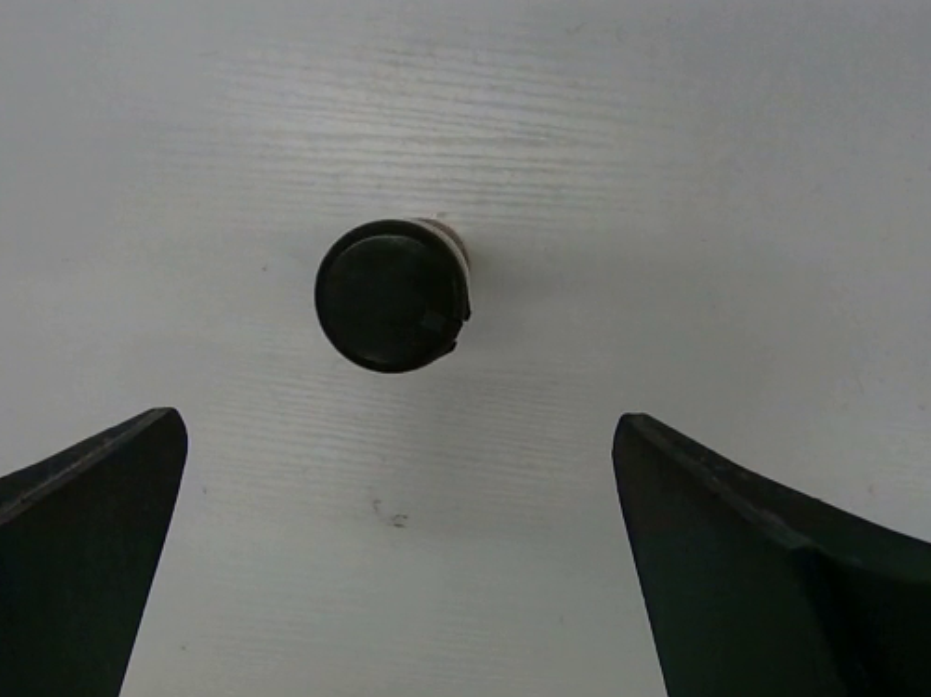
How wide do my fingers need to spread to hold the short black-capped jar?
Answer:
3.9 cm.
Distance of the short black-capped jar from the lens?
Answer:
18.7 cm.
